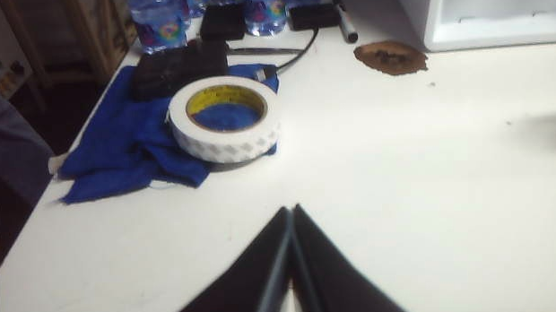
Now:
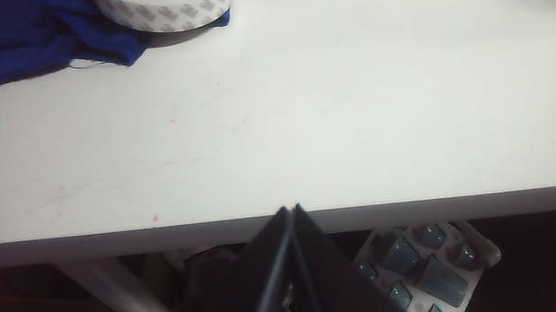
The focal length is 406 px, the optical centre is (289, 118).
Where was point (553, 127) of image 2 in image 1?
[549, 261]
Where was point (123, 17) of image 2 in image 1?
[196, 151]
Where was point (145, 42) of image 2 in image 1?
[210, 168]
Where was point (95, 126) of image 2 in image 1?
[169, 241]
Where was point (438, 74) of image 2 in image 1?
[449, 207]
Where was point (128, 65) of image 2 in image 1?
[196, 187]
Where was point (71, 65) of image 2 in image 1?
[151, 186]
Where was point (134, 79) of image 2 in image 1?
[200, 200]
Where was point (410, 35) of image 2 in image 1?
[426, 170]
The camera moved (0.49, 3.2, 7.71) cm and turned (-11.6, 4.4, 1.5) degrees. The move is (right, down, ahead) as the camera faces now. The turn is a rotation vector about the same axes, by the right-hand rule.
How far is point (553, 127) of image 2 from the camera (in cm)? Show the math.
In image 1: (549, 261)
Lens distortion: small
With the camera's turn undone = (549, 261) rotated by (11.6, -4.4, -1.5) degrees = (499, 164)
Disparity in x = 499 - 553 = -54 px
Pixels from centre = 499 - 289 = 210 px
Depth = (focal length × move right - pixels from centre × move ahead) / disparity = (406 × 0.49 - 210 × 7.71) / (-54) = (198.94 - 1619.1) / (-54) = -1420.16 / (-54) = 26.3 cm
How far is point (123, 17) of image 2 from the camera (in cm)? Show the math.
In image 1: (196, 151)
Lens distortion: small
With the camera's turn undone = (196, 151) rotated by (11.6, -4.4, -1.5) degrees = (162, 71)
Disparity in y = 71 - 17 = 54 px
Pixels from centre = 71 - 118 = -47 px
Depth = (focal length × move down - pixels from centre × move ahead) / disparity = (406 × 3.2 - (-47) × 7.71) / 54 = (1299.2 - (-362.37)) / 54 = 1661.57 / 54 = 30.8 cm
